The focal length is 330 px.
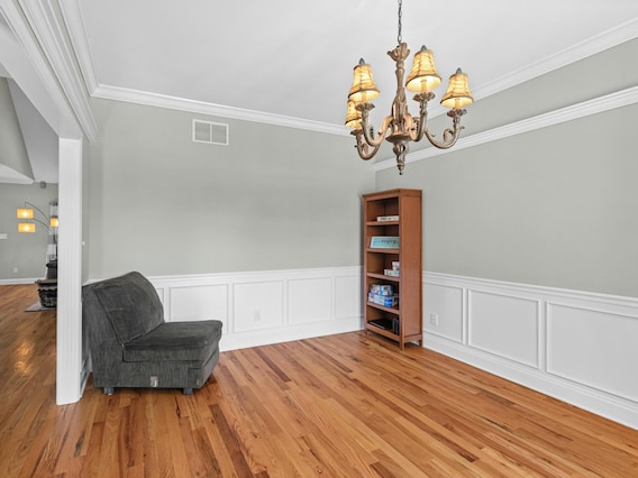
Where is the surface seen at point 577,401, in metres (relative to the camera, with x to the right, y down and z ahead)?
(1.94, 1.22, 2.61)

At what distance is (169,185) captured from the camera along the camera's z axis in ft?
11.2

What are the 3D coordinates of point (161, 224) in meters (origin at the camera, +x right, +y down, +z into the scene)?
(-1.62, -0.14, 3.36)

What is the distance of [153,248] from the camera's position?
3.33 m

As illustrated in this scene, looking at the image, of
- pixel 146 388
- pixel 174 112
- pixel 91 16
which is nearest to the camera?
pixel 91 16

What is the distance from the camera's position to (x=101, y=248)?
3122 millimetres

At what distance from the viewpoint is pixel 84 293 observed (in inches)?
101

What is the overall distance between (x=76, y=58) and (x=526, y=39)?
3307 mm

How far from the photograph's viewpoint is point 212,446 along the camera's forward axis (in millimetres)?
2015

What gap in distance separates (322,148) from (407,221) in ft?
4.69

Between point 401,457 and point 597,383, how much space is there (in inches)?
65.0

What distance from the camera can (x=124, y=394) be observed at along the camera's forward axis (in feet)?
8.58

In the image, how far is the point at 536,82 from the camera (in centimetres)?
290

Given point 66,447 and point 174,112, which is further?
point 174,112

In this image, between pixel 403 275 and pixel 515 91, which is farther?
pixel 403 275

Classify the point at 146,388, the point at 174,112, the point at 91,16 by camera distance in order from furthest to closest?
1. the point at 174,112
2. the point at 146,388
3. the point at 91,16

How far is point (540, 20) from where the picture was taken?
2335mm

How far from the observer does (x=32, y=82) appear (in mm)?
1642

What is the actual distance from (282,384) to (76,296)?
177 cm

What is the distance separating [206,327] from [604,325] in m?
3.10

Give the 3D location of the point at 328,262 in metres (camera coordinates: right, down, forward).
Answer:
(0.12, 0.30, 4.34)

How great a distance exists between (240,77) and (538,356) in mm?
3511
